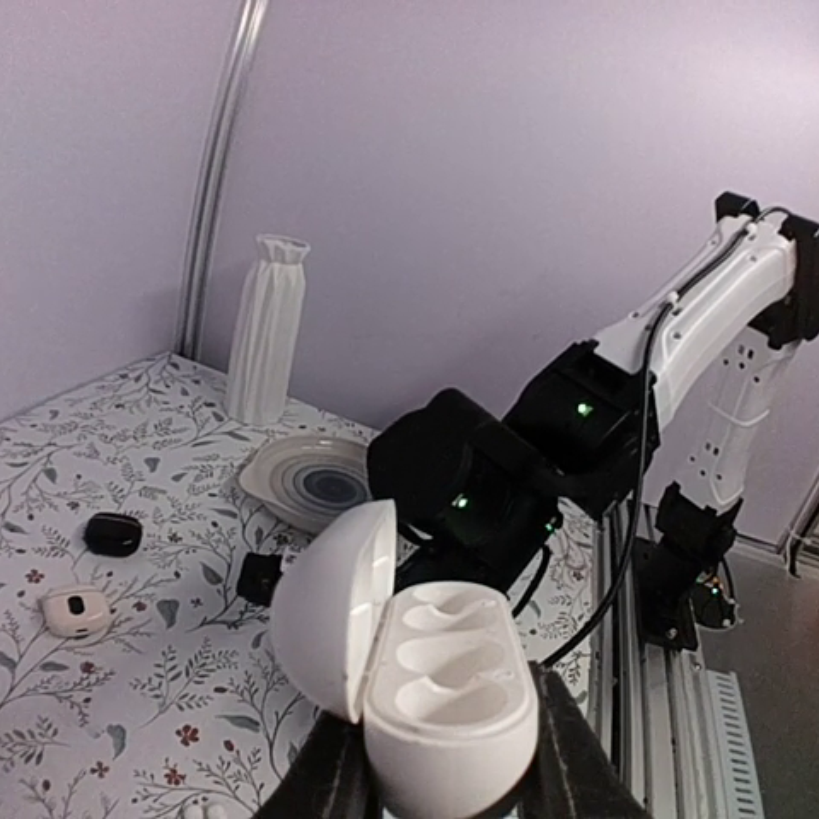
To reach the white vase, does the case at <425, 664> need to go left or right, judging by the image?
Left

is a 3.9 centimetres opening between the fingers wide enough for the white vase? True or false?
False

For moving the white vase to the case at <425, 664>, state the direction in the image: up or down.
Down

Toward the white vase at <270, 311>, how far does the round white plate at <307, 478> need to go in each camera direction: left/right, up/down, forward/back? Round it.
Left 6 centimetres / up 20 centimetres / forward 4 centimetres

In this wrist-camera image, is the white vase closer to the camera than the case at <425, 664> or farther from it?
Farther

